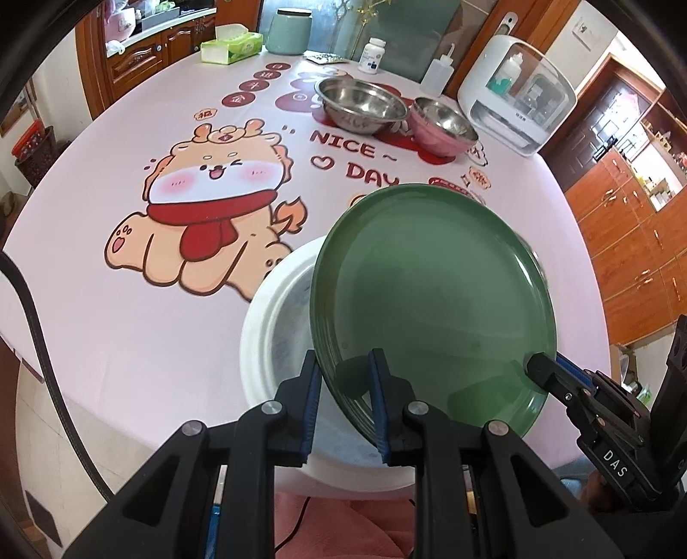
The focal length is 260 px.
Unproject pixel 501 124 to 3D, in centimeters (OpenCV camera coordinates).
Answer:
(40.3, -42.2, 47.5)

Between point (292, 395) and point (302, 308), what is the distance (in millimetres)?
124

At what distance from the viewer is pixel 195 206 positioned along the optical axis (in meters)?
0.23

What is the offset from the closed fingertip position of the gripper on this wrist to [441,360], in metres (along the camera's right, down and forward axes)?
(0.057, 0.004, 0.010)

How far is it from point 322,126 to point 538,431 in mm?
518

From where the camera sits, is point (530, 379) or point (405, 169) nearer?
point (530, 379)

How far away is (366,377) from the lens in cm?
12.2

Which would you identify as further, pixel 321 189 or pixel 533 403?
pixel 321 189

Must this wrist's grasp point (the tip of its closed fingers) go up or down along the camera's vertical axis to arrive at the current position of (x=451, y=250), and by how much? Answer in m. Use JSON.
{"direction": "up", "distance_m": 0.061}

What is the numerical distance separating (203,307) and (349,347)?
143 mm

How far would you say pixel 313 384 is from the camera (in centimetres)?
9.6

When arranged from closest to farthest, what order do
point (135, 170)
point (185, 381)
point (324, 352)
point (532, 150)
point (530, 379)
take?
point (324, 352), point (530, 379), point (185, 381), point (135, 170), point (532, 150)

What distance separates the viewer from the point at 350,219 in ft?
0.47

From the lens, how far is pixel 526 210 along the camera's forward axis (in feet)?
1.34

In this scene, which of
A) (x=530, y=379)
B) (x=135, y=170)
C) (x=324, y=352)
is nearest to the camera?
(x=324, y=352)

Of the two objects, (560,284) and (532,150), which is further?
(532,150)

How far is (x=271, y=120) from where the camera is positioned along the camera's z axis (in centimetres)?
32.0

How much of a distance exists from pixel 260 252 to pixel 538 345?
0.800 feet

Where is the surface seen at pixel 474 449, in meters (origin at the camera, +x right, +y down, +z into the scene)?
(0.041, 0.048, 0.063)

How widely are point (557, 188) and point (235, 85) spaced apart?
882 millimetres

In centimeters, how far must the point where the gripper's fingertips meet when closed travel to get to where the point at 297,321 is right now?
8.2

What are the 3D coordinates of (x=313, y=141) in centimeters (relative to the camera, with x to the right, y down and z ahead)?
(-3.9, -20.5, 31.7)

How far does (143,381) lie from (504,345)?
0.27m

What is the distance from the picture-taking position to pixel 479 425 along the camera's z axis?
127mm

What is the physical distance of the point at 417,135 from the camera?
14.04 inches

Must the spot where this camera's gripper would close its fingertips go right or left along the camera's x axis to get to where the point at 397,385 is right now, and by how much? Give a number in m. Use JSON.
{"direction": "right", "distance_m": 0.021}

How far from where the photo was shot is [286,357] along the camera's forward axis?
18.9cm
